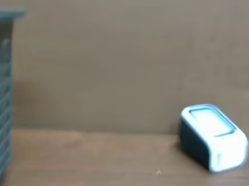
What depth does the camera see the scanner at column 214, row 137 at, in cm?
49.7

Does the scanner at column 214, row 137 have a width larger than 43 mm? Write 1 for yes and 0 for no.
1

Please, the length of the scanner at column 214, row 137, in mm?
151

